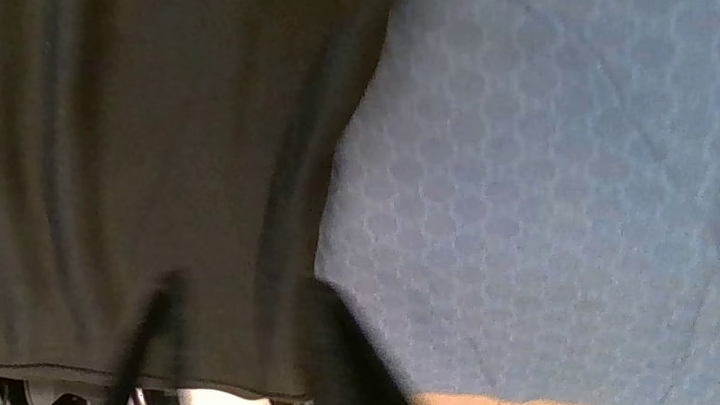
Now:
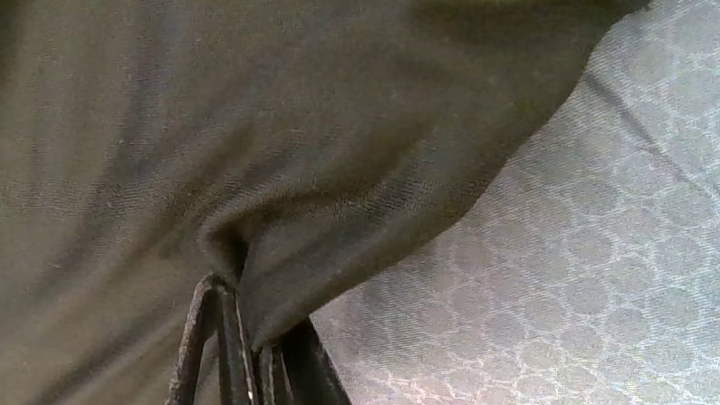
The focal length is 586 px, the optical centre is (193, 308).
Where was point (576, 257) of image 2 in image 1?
[456, 97]
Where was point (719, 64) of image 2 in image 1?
out of view
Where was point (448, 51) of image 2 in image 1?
out of view
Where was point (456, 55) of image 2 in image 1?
out of view
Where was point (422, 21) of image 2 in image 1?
out of view
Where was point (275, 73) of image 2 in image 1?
out of view
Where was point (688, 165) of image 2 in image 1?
out of view
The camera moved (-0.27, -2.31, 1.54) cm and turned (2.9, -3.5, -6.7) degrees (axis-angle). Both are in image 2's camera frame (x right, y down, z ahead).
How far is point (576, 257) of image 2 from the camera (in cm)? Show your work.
Match in image 1: (456, 97)
Lens distortion: small
With the camera's turn undone = (456, 97) rotated by (-2.9, 3.5, 6.7) degrees = (517, 158)
Parallax in y = 158 - 257 = -99 px
Pixels from centre = 158 - 308 = -150 px
Depth = (focal length * move down - pixels from centre * move ahead) / parallax = (586 * (-2.31) - (-150) * 1.54) / (-99) = (-1353.66 - (-231)) / (-99) = -1122.66 / (-99) = 11.3 cm
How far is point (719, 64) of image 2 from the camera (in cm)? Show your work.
Match in image 1: out of view, so can't triangulate
Depth: about 9.1 cm
